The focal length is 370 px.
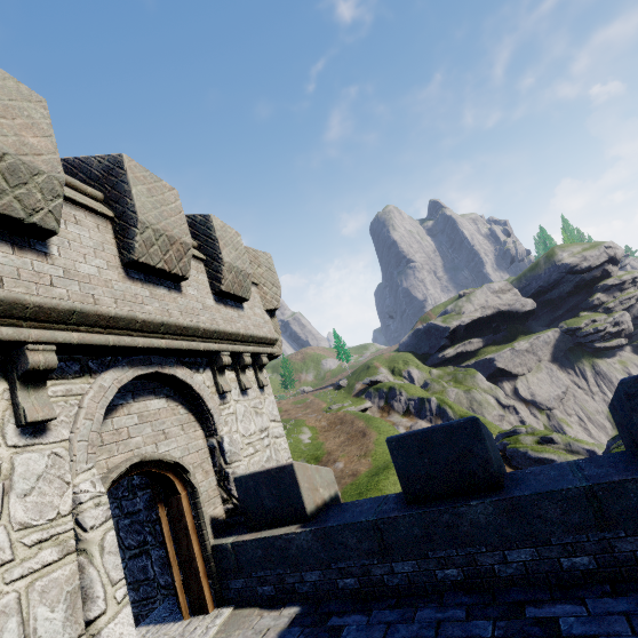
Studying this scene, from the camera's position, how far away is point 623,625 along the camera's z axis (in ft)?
10.8

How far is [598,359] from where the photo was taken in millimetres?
67352

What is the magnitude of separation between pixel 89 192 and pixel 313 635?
7084mm

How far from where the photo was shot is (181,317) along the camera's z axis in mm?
6768

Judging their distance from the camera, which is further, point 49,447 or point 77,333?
point 77,333

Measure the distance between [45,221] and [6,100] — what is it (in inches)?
52.3

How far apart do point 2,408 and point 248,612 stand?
185 inches

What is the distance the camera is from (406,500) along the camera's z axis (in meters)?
5.18

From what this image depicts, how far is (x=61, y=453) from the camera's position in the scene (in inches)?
171

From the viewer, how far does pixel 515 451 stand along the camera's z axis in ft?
121

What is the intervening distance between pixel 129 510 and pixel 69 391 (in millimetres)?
6536

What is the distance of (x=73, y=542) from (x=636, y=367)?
8782 centimetres

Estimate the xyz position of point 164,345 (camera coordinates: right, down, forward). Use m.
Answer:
(-2.57, 0.46, 6.14)

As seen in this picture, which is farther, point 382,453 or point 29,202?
point 382,453

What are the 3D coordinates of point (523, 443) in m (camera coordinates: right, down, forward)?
(21.49, 13.13, 37.47)

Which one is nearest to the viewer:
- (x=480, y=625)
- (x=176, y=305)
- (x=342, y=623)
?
(x=480, y=625)

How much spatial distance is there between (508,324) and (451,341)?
14.4 metres

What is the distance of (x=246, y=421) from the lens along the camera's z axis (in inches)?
337

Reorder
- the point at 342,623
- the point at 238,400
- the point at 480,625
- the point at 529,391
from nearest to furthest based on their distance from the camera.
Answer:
the point at 480,625 → the point at 342,623 → the point at 238,400 → the point at 529,391

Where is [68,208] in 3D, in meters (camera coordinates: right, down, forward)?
(-3.46, -1.51, 5.21)

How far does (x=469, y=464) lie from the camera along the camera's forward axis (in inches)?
190

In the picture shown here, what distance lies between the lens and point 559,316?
75.6 meters

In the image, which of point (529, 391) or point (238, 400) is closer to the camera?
point (238, 400)
